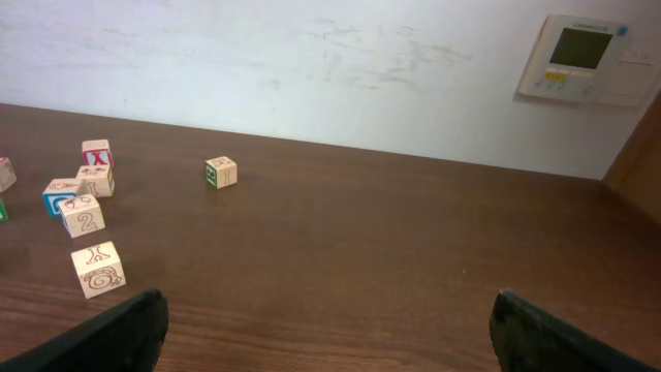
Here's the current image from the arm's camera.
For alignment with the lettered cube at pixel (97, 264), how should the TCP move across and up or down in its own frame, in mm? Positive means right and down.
(-190, 101)
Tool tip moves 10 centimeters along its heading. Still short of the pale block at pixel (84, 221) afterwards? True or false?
True
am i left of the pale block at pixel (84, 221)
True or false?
False
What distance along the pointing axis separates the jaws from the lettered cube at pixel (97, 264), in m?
0.148
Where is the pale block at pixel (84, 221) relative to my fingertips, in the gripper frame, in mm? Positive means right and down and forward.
(-247, 102, 216)
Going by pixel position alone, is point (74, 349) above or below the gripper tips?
Below
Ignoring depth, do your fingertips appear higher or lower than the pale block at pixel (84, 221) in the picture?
Lower
